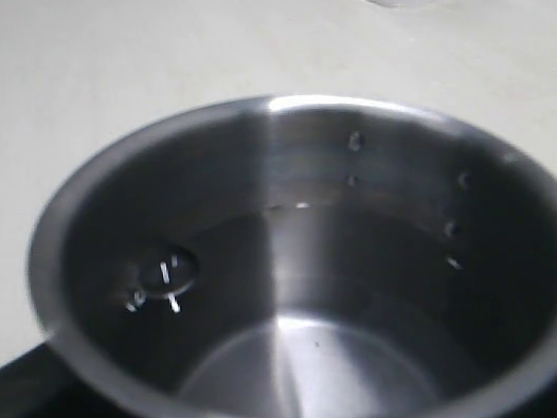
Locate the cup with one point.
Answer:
[313,145]

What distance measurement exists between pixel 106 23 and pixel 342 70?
0.613ft

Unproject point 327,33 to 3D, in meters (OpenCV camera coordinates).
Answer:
(0.033, -0.117, 0.344)

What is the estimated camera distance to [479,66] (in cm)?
29.4

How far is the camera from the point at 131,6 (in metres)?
0.40

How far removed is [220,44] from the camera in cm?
33.6

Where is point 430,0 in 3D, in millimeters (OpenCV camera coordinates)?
(112, -154, 381)

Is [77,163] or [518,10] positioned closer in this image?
[77,163]

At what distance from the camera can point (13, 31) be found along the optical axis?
36.9 centimetres

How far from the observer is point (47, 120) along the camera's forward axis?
0.27 meters

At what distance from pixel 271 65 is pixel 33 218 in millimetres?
163

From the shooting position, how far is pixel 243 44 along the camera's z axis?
13.17 inches

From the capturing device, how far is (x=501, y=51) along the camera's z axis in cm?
30.8

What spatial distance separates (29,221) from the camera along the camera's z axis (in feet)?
0.67

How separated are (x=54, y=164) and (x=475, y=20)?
281 mm

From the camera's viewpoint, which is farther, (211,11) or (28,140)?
(211,11)

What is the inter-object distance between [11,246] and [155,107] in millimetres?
108

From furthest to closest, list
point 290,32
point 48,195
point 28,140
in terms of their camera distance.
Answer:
point 290,32
point 28,140
point 48,195
